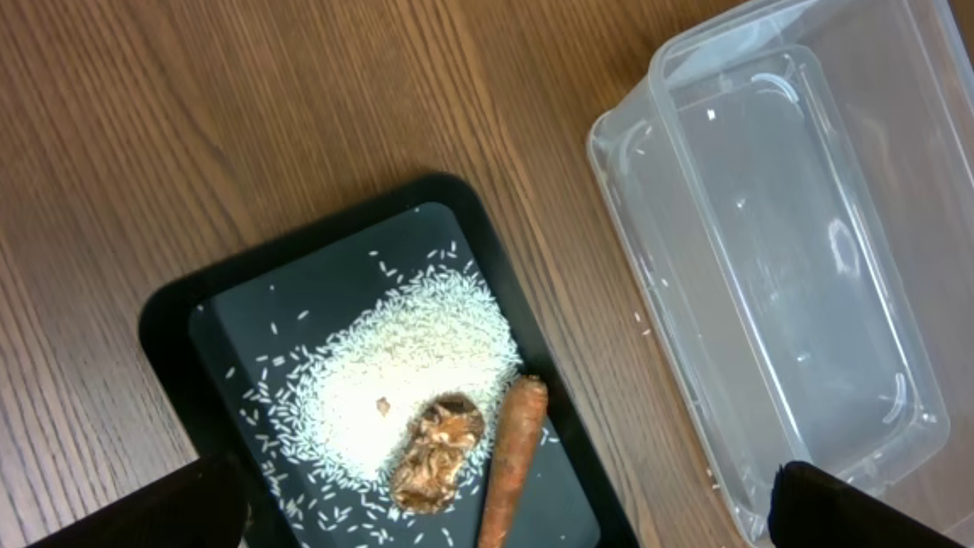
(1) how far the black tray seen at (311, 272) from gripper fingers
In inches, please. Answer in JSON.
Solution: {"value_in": 10.2}
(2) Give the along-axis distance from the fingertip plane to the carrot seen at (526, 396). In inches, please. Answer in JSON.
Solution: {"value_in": 7.6}
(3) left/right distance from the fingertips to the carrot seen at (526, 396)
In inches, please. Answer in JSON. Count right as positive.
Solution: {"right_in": 0.4}
